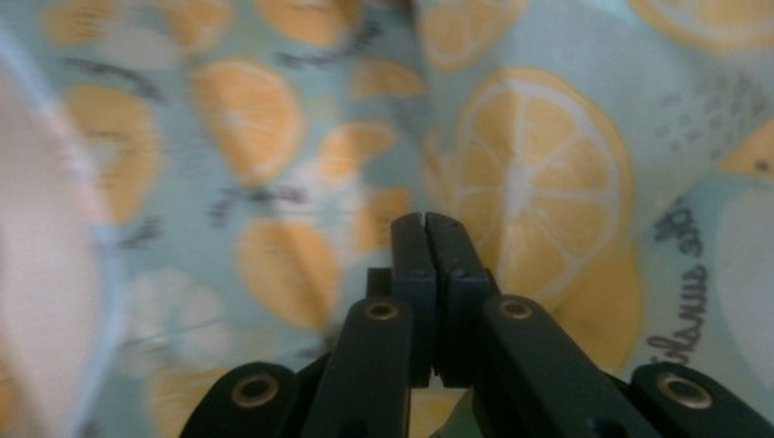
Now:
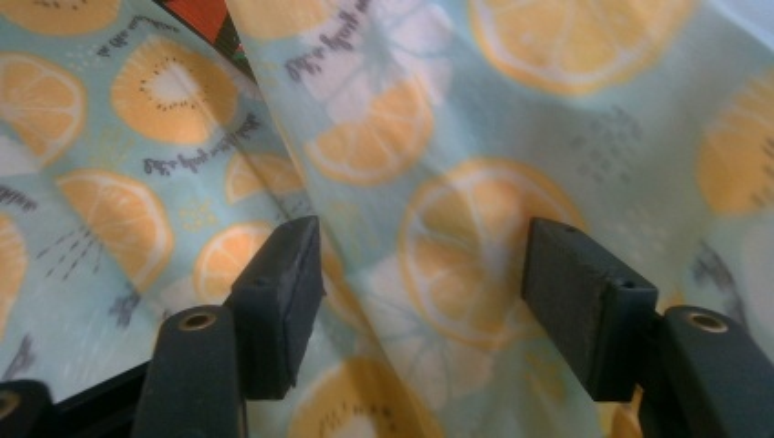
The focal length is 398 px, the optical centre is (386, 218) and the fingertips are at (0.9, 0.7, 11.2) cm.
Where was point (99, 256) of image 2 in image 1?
[239, 136]
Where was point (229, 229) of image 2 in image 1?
[352, 121]
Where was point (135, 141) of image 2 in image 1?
[273, 36]
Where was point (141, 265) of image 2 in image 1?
[277, 143]
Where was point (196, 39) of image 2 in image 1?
out of view
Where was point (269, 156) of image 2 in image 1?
[389, 62]
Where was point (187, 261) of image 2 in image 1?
[316, 144]
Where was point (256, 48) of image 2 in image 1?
out of view
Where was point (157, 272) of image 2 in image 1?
[292, 149]
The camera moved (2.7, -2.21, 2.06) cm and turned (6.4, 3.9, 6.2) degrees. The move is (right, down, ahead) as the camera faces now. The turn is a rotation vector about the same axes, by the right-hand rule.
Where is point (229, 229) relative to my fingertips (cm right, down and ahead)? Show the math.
In image 1: (352, 121)
Lens distortion: small
Without the rotation = (352, 121) rotated by (-6.4, -3.9, -6.2) degrees = (318, 172)
Parallax in x = 318 - 229 = 89 px
Pixels from centre = 318 - 386 = -68 px
Depth = (focal length * move right - pixels from centre * move ahead) / parallax = (398 * 2.7 - (-68) * 2.06) / 89 = (1074.6 - (-140.08)) / 89 = 1214.68 / 89 = 13.6 cm
Right of the camera = (x - centre x) * depth / focal length = (229 - 386) * 13.6 / 398 = -5.4 cm
Down from the camera = (y - centre y) * depth / focal length = (229 - 218) * 13.6 / 398 = 0.4 cm
Offset = (right, down, depth) - fingertips = (-5.4, 0.4, 13.6) - (0.9, 0.7, 11.2) = (-6.3, -0.3, 2.4) cm
Between the fingers? no
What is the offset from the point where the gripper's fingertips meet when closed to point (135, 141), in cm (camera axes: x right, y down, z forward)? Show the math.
In image 1: (273, 36)
Lens distortion: small
Without the rotation = (273, 36) rotated by (-6.4, -3.9, -6.2) degrees = (232, 98)
Parallax in x = 232 - 135 = 97 px
Pixels from centre = 232 - 386 = -154 px
Depth = (focal length * move right - pixels from centre * move ahead) / parallax = (398 * 2.7 - (-154) * 2.06) / 97 = (1074.6 - (-317.24)) / 97 = 1391.84 / 97 = 14.3 cm
Right of the camera = (x - centre x) * depth / focal length = (135 - 386) * 14.3 / 398 = -9.0 cm
Down from the camera = (y - centre y) * depth / focal length = (141 - 218) * 14.3 / 398 = -2.8 cm
Offset = (right, down, depth) - fingertips = (-9.0, -2.8, 14.3) - (0.9, 0.7, 11.2) = (-9.9, -3.5, 3.1) cm
Between the fingers? no
